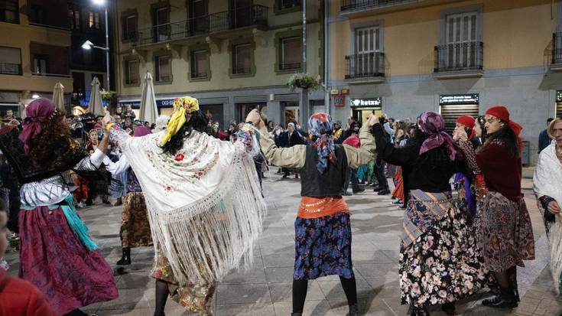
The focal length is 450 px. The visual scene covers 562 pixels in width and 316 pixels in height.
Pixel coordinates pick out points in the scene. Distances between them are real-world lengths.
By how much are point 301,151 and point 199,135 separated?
86 cm

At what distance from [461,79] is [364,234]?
43.0 feet

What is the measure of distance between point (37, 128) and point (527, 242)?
445cm

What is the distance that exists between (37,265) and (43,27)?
94.5 feet

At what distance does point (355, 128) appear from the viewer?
8266 millimetres

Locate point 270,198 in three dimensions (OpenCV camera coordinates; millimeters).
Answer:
(-243, 921, 10141)

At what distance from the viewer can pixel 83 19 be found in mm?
33688

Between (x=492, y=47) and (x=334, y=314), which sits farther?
(x=492, y=47)

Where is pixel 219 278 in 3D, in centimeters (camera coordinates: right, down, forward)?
(-52, 100, 371)

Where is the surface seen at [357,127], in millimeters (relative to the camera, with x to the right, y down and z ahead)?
(1371, -549, 8000)

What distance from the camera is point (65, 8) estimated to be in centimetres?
2944

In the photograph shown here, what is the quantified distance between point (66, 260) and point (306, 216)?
1.96 m

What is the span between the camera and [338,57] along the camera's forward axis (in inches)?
818

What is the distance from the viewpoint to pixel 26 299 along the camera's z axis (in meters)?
1.42

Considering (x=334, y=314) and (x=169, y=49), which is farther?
(x=169, y=49)

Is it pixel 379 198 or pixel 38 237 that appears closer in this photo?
pixel 38 237

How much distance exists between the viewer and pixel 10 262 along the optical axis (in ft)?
18.6

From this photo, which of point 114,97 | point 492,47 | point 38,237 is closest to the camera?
point 38,237

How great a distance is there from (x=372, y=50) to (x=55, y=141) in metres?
17.9

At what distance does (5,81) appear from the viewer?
2572 cm

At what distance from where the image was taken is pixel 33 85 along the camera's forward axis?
27.1 metres

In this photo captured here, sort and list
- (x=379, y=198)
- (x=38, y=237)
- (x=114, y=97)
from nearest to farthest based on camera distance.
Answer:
1. (x=38, y=237)
2. (x=379, y=198)
3. (x=114, y=97)

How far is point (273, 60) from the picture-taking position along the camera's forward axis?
22328 mm
